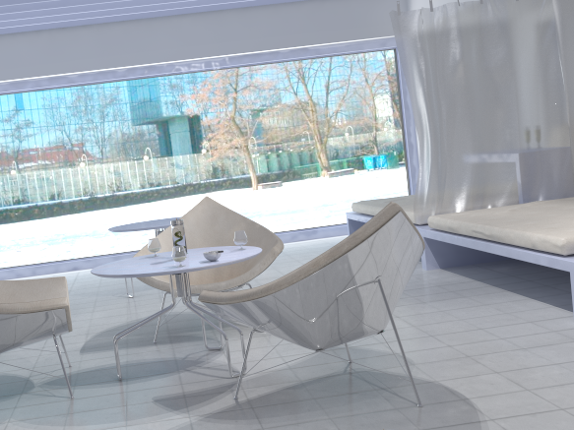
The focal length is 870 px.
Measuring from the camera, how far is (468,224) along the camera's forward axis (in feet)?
18.3

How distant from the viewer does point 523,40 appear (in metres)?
6.49

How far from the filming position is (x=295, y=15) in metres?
9.01

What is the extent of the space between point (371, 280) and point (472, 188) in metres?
3.33

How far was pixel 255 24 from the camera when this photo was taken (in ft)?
29.3

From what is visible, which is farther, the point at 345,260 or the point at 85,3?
the point at 85,3

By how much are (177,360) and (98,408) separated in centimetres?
79

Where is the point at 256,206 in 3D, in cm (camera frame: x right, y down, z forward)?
(-38, -11, 1084)

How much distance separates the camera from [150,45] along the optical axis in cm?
876

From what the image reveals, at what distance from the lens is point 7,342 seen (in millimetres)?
3805

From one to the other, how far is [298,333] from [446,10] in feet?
12.3

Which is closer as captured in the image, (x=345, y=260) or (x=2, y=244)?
(x=345, y=260)

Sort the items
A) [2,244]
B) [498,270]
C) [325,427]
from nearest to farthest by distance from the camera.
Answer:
1. [325,427]
2. [498,270]
3. [2,244]

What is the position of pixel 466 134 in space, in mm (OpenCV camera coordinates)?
(1276, -577, 6448)

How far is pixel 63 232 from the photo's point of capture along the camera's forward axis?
10438 mm

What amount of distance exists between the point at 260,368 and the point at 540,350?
4.02 ft

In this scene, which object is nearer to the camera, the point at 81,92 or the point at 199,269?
the point at 199,269

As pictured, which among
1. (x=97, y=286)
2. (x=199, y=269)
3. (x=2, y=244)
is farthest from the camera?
(x=2, y=244)

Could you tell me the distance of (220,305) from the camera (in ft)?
11.1

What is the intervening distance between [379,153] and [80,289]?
4.92 m

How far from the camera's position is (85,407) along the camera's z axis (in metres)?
3.66

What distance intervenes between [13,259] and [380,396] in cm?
783

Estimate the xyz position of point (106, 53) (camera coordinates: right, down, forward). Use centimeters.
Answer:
(-181, -162, 869)
